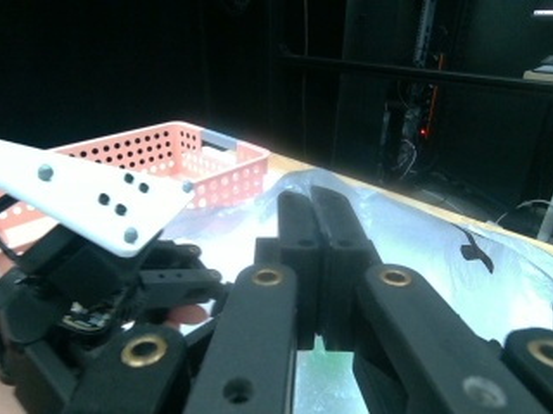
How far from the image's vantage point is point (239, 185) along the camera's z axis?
16.55 inches

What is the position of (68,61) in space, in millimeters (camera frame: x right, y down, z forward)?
(-569, -399, 1024)

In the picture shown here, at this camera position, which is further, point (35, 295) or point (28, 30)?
point (28, 30)

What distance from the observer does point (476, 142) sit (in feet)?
5.782

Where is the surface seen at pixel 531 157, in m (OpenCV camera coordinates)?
(1.051, -0.203, 1.529)

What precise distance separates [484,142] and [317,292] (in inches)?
75.85

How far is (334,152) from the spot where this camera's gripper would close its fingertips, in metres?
1.407

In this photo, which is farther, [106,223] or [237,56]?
[237,56]

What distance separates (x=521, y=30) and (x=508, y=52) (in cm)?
9.5

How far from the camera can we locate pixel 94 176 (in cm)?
15.9

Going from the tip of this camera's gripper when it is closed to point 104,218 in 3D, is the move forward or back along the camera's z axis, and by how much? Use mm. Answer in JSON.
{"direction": "forward", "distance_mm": 42}

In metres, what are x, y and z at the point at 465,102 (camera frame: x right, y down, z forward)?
(0.906, -0.501, 1.783)

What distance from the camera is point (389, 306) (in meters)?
0.064

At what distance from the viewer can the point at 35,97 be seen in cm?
99.2

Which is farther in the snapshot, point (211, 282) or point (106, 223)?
point (211, 282)

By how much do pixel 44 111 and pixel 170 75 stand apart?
0.427 m

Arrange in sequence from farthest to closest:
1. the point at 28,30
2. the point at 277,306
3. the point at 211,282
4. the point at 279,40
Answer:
the point at 279,40, the point at 28,30, the point at 211,282, the point at 277,306

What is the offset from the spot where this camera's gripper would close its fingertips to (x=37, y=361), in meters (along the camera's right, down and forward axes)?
(-0.099, 0.051, 0.027)

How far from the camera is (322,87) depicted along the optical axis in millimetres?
1408

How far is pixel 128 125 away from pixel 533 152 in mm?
1563

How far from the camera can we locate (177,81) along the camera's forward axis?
52.02 inches

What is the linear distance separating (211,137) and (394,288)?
1.493 feet

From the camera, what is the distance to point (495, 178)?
1.703m

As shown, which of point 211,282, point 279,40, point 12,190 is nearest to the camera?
point 12,190

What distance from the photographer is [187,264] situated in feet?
0.737

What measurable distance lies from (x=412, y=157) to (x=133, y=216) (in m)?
1.972

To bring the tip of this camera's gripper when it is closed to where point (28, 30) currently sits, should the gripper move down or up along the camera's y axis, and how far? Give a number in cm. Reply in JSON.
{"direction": "up", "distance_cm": 44.9}
